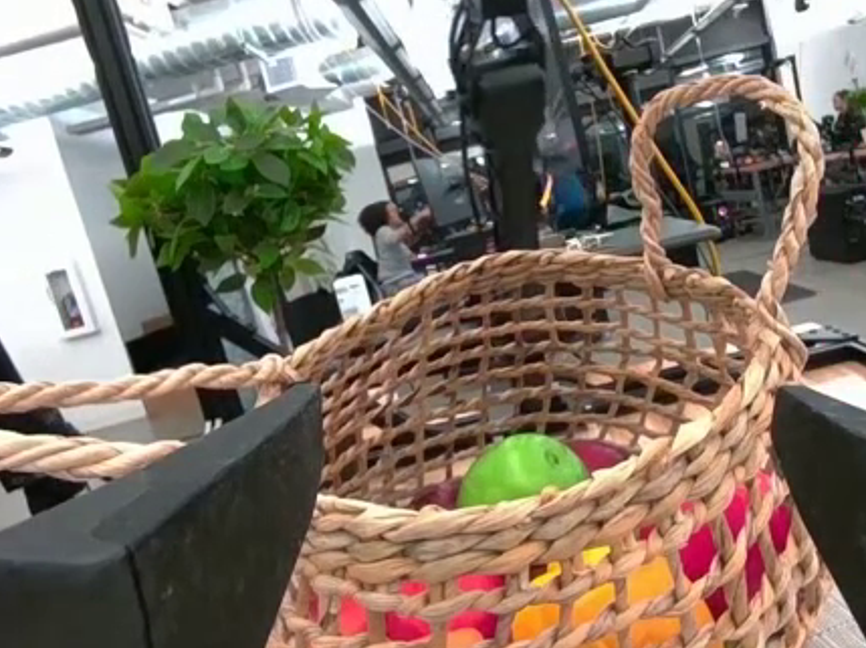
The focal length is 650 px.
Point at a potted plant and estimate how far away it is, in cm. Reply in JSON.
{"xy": [231, 194], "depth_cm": 57.8}
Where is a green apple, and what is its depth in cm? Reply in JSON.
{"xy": [527, 465], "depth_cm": 38.4}
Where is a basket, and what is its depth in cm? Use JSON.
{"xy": [572, 344], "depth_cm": 46.8}
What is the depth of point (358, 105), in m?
5.249
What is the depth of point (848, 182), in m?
4.454
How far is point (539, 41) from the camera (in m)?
0.637
